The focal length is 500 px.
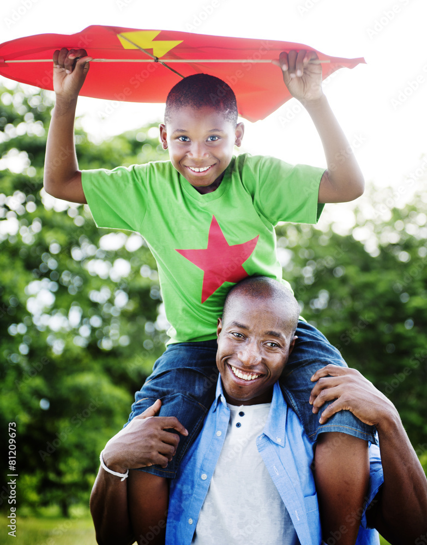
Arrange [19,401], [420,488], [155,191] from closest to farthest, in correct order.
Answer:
[420,488]
[155,191]
[19,401]

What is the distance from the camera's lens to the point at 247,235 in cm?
279

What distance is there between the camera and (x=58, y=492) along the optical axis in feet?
35.7

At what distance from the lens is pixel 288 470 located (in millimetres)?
2482

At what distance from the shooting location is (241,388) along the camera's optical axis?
2641mm

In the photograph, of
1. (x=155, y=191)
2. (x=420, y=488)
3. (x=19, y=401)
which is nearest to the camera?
(x=420, y=488)

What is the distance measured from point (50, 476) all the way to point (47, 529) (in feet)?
11.4

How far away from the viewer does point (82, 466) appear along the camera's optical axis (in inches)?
407

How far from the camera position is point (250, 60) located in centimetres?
253

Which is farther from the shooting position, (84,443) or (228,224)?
(84,443)

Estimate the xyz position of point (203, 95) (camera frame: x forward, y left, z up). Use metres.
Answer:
(2.66, 0.05, 0.94)

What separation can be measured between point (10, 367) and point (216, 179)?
8257mm

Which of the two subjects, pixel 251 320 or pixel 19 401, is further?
pixel 19 401

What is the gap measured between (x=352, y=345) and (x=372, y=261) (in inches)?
109

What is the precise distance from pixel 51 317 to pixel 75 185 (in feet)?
29.0

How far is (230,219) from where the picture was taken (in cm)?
276

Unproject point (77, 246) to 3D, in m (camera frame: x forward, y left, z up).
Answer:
(12.10, 3.29, 0.64)

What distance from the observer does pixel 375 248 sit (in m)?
15.9

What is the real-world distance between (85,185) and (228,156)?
0.84 metres

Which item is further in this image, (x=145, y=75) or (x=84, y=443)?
(x=84, y=443)

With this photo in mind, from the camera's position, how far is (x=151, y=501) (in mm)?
2605

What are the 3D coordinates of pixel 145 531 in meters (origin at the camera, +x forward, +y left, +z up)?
(2.63, 0.35, -1.36)

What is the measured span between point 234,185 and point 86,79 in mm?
1098
